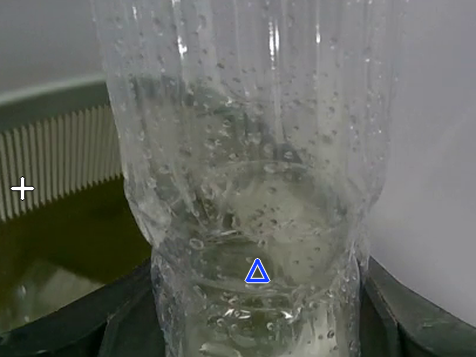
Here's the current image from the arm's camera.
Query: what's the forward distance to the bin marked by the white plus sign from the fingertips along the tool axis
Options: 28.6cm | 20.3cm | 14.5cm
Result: 14.5cm
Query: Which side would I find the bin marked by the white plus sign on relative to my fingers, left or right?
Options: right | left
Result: left
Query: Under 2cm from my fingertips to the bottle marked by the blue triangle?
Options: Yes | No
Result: No
